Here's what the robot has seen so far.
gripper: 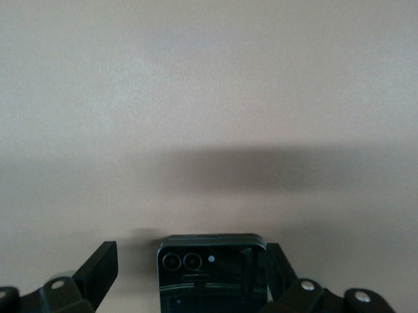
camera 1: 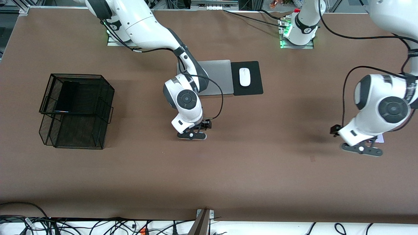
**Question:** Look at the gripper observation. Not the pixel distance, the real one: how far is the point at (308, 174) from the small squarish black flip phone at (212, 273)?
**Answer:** The segment joining the point at (308, 174) and the small squarish black flip phone at (212, 273) has a length of 9.1cm.

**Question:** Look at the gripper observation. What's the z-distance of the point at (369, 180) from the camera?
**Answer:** The distance from the camera to the point at (369, 180) is 16.8cm.

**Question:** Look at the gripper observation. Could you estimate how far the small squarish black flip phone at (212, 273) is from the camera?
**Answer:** Measured from the camera, the small squarish black flip phone at (212, 273) is 16.5cm away.

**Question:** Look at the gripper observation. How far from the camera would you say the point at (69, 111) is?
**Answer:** The point at (69, 111) sits 16.9cm from the camera.

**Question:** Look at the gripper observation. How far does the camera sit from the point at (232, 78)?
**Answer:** The z-distance from the camera to the point at (232, 78) is 16.3cm.

